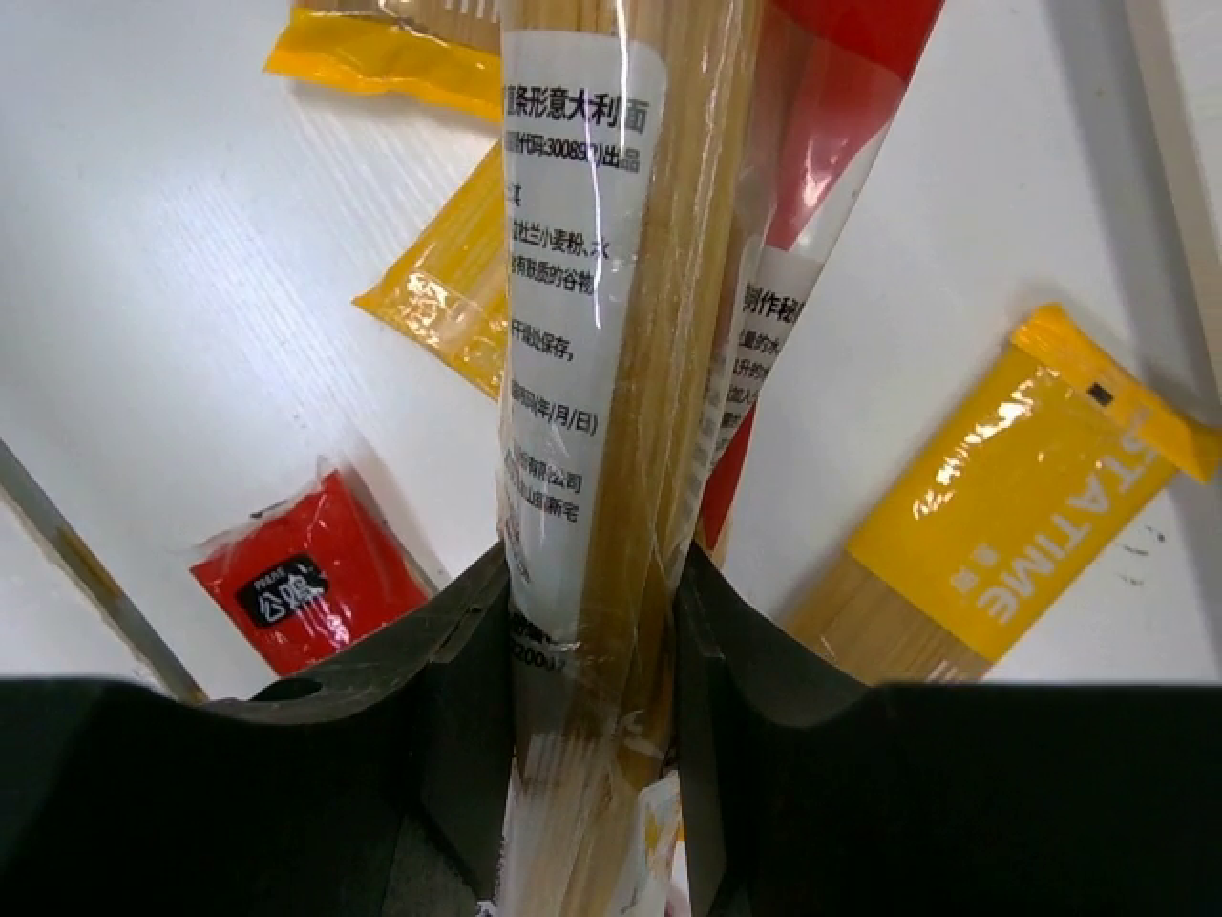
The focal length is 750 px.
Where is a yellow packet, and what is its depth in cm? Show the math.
Pixel: (1058, 447)
Opposite edges: (915, 460), (1068, 583)
Span in pixels = sqrt((1068 - 915)**2 + (583 - 460)**2) = 196 px
Real span ~ 8.0 cm
Distance from the camera = focal length * real span / span in pixels = 750 * 8.0 / 196 = 30.6 cm
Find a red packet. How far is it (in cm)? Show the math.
Pixel: (308, 581)
Opposite edges: (233, 621), (385, 533)
Span in pixels = sqrt((385 - 233)**2 + (621 - 533)**2) = 176 px
Real span ~ 7.2 cm
Distance from the camera = focal length * real span / span in pixels = 750 * 7.2 / 176 = 30.7 cm
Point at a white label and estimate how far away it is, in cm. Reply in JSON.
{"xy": [583, 94], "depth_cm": 9.0}
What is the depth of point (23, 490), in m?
0.338
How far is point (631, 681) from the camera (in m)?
0.114
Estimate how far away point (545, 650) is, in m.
0.113
